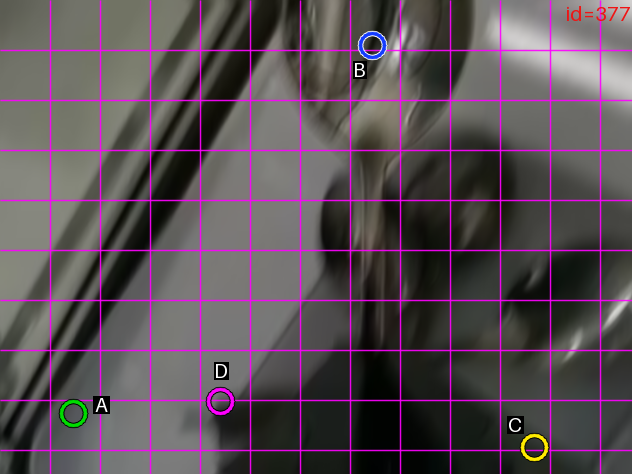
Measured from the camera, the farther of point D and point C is point D.
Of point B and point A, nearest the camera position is point B.
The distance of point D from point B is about 185 millimeters.
